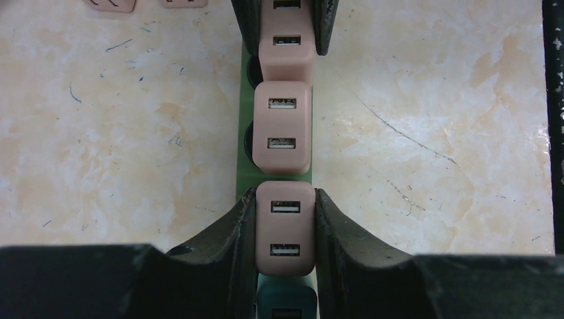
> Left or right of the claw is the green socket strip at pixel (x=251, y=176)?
It's left for the green socket strip at pixel (x=251, y=176).
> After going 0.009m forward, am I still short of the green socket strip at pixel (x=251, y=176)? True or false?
true
